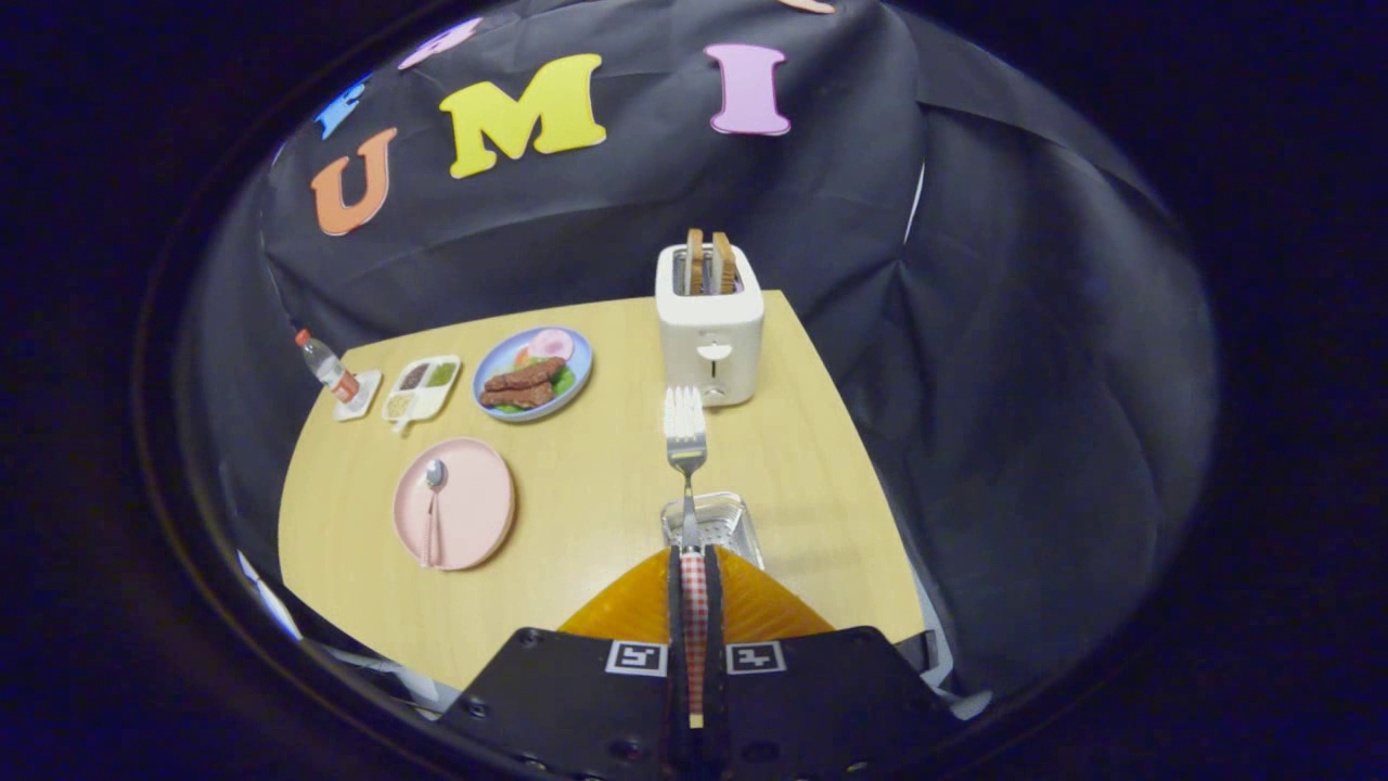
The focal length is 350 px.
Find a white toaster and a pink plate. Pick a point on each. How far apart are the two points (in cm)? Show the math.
White toaster: pixel (710, 323), depth: about 36.2 cm
Pink plate: pixel (474, 495), depth: about 36.8 cm
Offset across the image: about 38.8 cm
Depth offset = 36.8 - 36.2 = 0.6 cm
Total distance = sqrt(offset across the image^2 + depth offset^2) = sqrt(38.8^2 + 0.6^2) = 38.8 cm
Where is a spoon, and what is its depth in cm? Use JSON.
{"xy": [436, 473], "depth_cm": 36.8}
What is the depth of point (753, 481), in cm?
40.6
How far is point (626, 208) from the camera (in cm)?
60.5
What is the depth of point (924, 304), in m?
0.68
